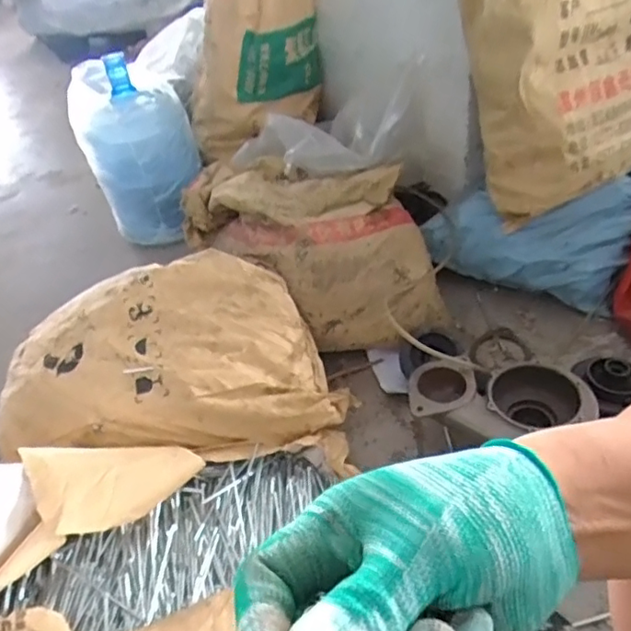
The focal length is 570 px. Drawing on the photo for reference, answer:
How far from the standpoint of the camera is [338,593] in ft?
0.66

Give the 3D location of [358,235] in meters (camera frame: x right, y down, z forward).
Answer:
(0.078, -0.147, 1.038)

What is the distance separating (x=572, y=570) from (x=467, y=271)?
102.5cm

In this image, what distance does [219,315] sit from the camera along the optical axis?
942mm

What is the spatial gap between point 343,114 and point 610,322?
0.70 m

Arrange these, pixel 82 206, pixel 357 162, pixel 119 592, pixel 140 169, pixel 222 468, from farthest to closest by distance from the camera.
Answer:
pixel 82 206
pixel 140 169
pixel 357 162
pixel 222 468
pixel 119 592

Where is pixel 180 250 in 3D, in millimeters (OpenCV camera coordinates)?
(-382, -184, 1617)

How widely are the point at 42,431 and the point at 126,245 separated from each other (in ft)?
2.68

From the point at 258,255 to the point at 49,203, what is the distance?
3.743 feet

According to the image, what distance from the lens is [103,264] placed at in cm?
155.6

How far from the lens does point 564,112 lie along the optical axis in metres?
0.99

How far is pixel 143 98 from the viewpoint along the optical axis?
55.85 inches

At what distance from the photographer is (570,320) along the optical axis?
1.14m

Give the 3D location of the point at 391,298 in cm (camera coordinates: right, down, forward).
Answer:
(14.4, -3.2, 108.5)

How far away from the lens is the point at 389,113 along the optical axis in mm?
1174

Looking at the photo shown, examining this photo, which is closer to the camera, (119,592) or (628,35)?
(119,592)

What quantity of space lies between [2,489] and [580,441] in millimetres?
737

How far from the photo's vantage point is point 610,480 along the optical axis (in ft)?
0.84

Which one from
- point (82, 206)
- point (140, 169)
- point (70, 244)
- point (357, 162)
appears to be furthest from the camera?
point (82, 206)

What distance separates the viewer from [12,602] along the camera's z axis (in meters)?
0.80

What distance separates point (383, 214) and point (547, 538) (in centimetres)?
92.9

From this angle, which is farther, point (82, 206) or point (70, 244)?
point (82, 206)

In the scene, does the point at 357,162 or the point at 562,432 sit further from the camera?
the point at 357,162
